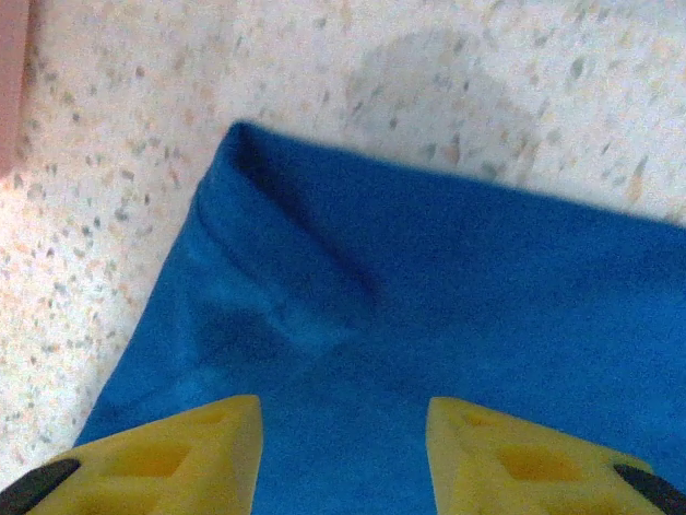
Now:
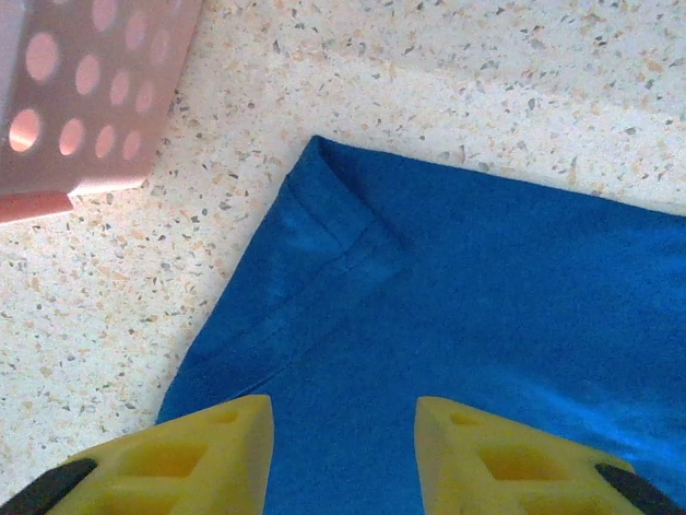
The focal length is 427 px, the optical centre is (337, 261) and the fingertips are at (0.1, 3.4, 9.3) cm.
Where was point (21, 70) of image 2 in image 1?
out of view
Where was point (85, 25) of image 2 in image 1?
out of view
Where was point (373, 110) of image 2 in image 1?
[317, 80]
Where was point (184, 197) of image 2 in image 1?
[68, 201]
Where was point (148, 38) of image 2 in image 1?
out of view
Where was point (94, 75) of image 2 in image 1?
out of view
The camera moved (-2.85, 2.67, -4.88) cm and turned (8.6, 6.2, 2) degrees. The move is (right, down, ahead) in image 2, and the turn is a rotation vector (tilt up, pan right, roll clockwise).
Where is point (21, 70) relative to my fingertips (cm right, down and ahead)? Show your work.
Match in image 1: out of view, so can't triangulate
Depth ≈ 7.5 cm
Right of the camera = (x - centre x) * depth / focal length = (21 - 337) * 7.5 / 427 = -5.6 cm
Down from the camera = (y - centre y) * depth / focal length = (70 - 261) * 7.5 / 427 = -3.4 cm
Offset = (right, down, depth) - fingertips = (-5.6, -3.4, 7.5) - (0.1, 3.4, 9.3) = (-5.7, -6.8, -1.8) cm
Between the fingers? no
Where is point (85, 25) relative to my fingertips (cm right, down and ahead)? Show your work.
Match in image 1: out of view, so can't triangulate
Depth ≈ 8.8 cm
Right of the camera = (x - centre x) * depth / focal length = (85 - 337) * 8.8 / 427 = -5.2 cm
Down from the camera = (y - centre y) * depth / focal length = (25 - 261) * 8.8 / 427 = -4.9 cm
Offset = (right, down, depth) - fingertips = (-5.2, -4.9, 8.8) - (0.1, 3.4, 9.3) = (-5.3, -8.3, -0.5) cm
Between the fingers? no
